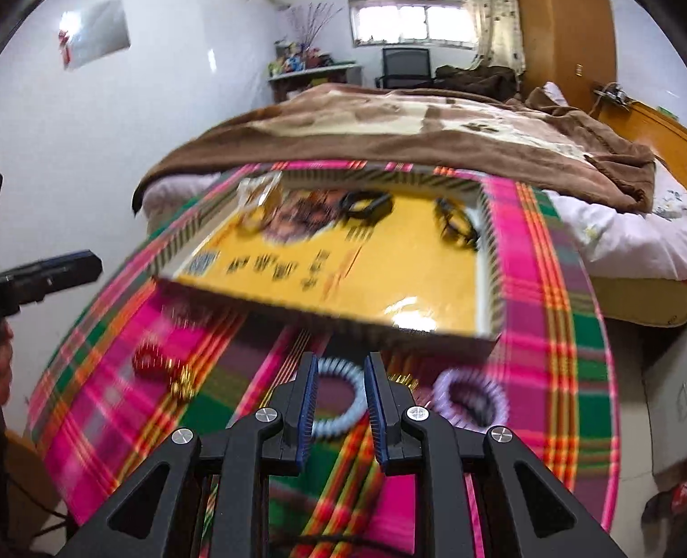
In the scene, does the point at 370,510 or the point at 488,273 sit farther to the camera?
the point at 488,273

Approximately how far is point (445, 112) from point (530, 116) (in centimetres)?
66.2

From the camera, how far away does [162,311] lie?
0.240 m

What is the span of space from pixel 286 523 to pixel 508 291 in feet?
0.788

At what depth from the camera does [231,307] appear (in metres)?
0.217

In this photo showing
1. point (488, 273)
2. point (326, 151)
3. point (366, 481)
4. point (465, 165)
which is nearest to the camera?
point (366, 481)

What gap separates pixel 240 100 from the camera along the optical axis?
1735 mm

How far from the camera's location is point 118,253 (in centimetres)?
112.2

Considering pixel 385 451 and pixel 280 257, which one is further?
pixel 280 257

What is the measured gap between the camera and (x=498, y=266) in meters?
0.183

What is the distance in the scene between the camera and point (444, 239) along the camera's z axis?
0.266 meters

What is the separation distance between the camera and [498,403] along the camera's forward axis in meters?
0.140

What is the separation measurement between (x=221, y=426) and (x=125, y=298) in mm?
231

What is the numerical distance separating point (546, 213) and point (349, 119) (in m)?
0.718

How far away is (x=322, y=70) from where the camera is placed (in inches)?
73.65

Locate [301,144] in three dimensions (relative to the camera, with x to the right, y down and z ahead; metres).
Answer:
(-0.109, -0.360, 0.673)

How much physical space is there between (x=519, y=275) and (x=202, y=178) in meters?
0.679

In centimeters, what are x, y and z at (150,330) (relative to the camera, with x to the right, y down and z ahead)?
(-19.1, 4.9, 22.3)

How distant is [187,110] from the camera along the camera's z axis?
1317mm

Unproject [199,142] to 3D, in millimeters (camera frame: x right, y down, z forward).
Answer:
(-436, -426, 694)

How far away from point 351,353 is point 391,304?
51 millimetres

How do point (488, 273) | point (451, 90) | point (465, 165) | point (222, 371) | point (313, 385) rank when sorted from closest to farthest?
point (313, 385)
point (222, 371)
point (488, 273)
point (465, 165)
point (451, 90)

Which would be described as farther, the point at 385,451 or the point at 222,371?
the point at 222,371
